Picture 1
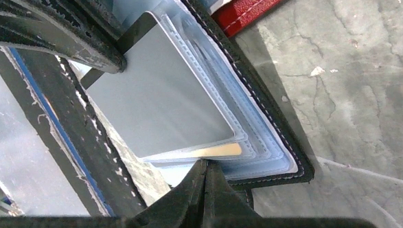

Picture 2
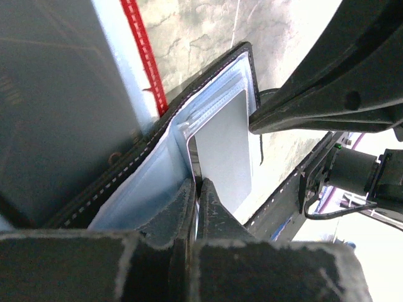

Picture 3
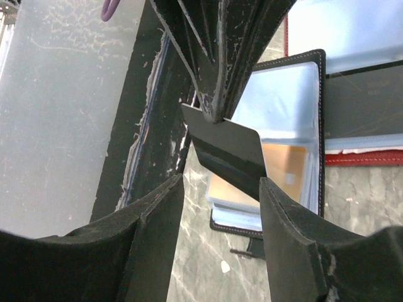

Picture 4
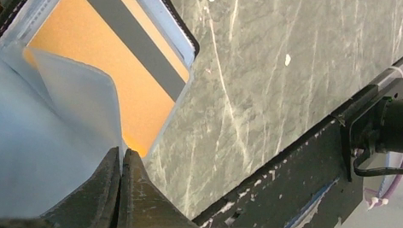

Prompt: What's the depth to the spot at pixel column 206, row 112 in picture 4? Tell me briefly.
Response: I'd say 242 mm.

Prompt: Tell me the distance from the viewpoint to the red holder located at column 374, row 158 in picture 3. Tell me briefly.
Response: I'd estimate 187 mm.

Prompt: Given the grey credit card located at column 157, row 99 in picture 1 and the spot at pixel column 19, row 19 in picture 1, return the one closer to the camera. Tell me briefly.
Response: The spot at pixel column 19, row 19 in picture 1, I think.

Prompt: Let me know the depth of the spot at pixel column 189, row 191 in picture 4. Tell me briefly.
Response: 236 mm from the camera.

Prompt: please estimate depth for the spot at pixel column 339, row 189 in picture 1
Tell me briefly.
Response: Roughly 117 mm from the viewpoint.

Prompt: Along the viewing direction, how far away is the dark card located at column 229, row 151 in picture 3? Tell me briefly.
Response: That's 167 mm.

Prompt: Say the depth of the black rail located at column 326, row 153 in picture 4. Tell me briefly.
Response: 393 mm or so.

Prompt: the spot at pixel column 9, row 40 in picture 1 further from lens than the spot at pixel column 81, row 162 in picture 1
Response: No

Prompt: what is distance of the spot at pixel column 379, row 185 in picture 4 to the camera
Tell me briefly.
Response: Roughly 524 mm.

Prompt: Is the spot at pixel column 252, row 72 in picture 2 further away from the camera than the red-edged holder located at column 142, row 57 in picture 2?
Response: Yes

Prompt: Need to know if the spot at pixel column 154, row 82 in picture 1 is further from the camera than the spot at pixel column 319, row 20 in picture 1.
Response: Yes

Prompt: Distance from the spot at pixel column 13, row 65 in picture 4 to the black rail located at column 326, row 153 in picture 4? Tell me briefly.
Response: Around 333 mm, point to point.

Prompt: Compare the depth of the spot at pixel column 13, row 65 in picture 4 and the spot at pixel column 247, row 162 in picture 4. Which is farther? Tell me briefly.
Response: the spot at pixel column 247, row 162 in picture 4

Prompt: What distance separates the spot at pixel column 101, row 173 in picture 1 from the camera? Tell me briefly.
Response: Estimated at 260 mm.

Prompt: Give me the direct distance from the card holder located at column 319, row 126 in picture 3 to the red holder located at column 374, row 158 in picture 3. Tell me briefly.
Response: My estimate is 46 mm.

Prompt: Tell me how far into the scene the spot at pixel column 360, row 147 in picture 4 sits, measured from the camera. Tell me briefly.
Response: About 433 mm.

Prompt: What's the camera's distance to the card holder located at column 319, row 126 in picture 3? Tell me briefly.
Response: Estimated at 207 mm.

